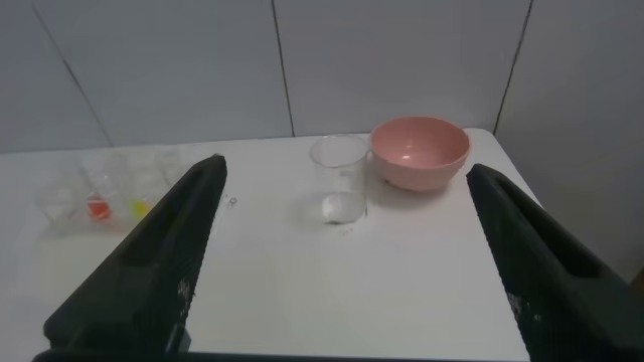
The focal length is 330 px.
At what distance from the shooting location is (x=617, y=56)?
0.531 metres

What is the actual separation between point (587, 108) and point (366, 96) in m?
0.406

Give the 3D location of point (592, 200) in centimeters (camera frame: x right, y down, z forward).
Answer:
(61.4, 3.6, 72.8)

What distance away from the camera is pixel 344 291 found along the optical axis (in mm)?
389

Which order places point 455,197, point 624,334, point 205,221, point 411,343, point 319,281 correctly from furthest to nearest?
point 455,197 → point 319,281 → point 411,343 → point 205,221 → point 624,334

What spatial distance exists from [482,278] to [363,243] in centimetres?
14.8

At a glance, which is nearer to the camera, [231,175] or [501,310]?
[501,310]

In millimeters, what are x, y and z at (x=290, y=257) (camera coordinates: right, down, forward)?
(-39, 97, 435)

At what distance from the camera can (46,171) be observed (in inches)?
26.43

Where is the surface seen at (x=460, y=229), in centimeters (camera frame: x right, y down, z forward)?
(19.2, 6.1, 44.4)

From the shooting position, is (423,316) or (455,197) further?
(455,197)

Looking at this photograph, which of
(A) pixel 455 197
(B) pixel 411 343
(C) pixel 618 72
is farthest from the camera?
(C) pixel 618 72

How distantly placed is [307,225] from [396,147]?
0.203 metres

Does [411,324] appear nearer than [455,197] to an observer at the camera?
Yes

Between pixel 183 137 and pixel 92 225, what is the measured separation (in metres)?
0.246

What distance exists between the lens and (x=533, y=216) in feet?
0.301

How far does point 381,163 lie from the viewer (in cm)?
47.1

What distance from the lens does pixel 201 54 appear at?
0.572 metres

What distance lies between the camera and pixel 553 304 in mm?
75

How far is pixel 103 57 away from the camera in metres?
0.584

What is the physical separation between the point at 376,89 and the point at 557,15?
0.293 meters

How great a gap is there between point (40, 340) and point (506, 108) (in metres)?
0.780

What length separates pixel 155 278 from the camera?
2.84 inches
